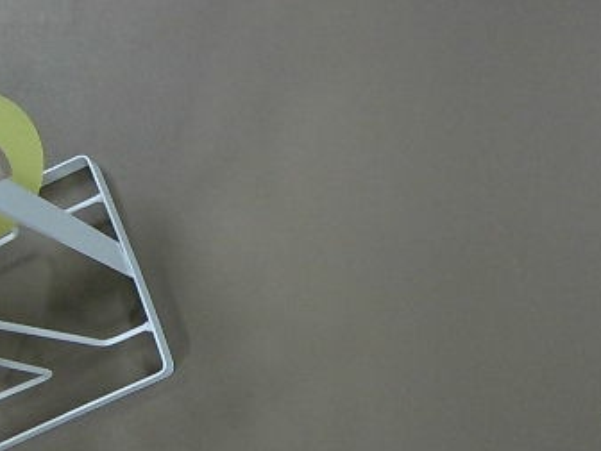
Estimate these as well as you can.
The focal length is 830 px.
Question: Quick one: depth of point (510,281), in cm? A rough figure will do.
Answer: Roughly 44 centimeters

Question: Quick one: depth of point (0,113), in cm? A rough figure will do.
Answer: Roughly 38 centimeters

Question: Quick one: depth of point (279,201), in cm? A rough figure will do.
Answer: Roughly 47 centimeters

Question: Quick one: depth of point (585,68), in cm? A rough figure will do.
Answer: Roughly 46 centimeters

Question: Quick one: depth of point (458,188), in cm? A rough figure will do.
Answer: Roughly 45 centimeters

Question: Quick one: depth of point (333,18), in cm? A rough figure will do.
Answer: Roughly 49 centimeters

